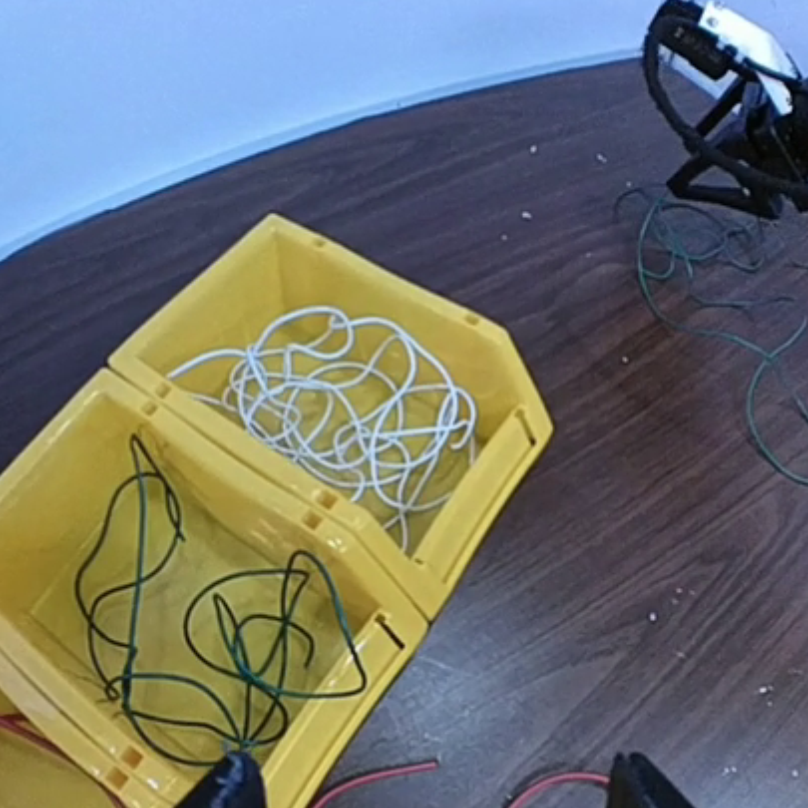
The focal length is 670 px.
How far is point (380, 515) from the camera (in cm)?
33.5
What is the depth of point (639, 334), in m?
0.42
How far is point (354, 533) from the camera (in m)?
0.25
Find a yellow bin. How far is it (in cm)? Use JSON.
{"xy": [284, 270], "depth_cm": 34.7}
